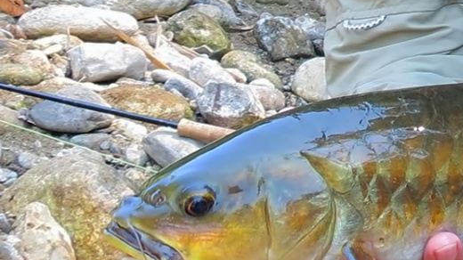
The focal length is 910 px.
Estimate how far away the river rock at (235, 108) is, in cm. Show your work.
Endpoints: (197, 98), (265, 113)
Real size ≈ 25.1 cm
Apparent size = √((265 − 197)² + (113 − 98)²) = 70 px
Depth = focal length × real size / apparent size = 910 × 25.1 / 70 = 326.3 cm
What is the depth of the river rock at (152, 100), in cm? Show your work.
Endpoints: (101, 92), (193, 113)
Real size ≈ 32.9 cm
Apparent size = √((193 − 101)² + (113 − 92)²) = 94 px
Depth = focal length × real size / apparent size = 910 × 32.9 / 94 = 318.5 cm
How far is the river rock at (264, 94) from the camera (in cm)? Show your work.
Endpoints: (257, 78), (279, 110)
Real size ≈ 14.9 cm
Apparent size = √((279 − 257)² + (110 − 78)²) = 39 px
Depth = focal length × real size / apparent size = 910 × 14.9 / 39 = 347.7 cm
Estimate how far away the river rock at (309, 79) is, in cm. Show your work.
Endpoints: (311, 58), (311, 102)
Real size ≈ 17.9 cm
Apparent size = 102 − 58 = 44 px
Depth = focal length × real size / apparent size = 910 × 17.9 / 44 = 370.2 cm
